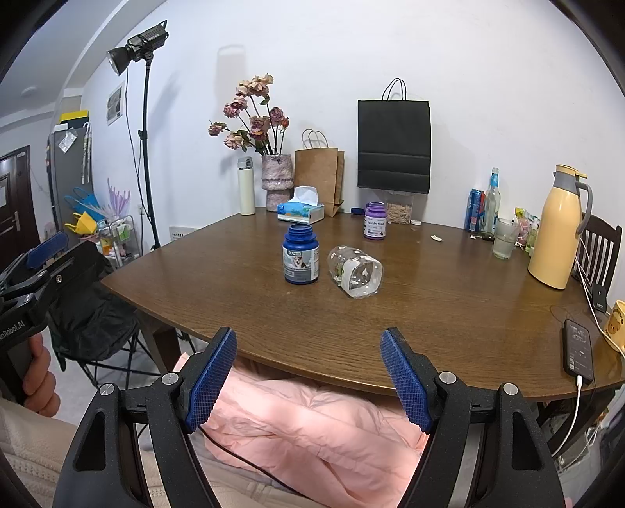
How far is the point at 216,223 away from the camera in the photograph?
33.45 inches

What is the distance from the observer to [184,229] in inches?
54.70

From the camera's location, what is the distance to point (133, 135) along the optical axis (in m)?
1.26

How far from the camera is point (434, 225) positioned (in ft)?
2.69

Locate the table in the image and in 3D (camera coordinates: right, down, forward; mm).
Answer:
[449, 309], at (234, 72, 345)

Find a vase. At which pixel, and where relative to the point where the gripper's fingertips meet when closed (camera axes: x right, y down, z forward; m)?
(277,181), offset (-0.124, -0.374, 0.784)

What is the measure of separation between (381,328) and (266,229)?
527 mm

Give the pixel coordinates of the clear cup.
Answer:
(356, 272)

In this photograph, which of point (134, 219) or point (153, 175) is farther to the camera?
point (134, 219)

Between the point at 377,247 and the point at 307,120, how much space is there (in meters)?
0.64

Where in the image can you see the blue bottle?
(300,253)

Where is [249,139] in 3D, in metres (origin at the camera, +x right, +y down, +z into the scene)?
(-0.239, -0.513, 0.860)

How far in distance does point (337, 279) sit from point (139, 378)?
1.12 metres

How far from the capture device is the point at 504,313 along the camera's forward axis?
0.32 meters

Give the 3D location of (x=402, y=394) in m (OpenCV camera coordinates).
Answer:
(0.038, 0.052, 0.083)

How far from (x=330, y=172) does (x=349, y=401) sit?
2.570ft

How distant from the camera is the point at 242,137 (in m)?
0.83

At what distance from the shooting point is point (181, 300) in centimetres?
37.9

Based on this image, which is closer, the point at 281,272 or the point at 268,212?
the point at 281,272

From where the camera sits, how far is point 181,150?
1156 mm

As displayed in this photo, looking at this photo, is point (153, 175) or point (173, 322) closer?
point (173, 322)
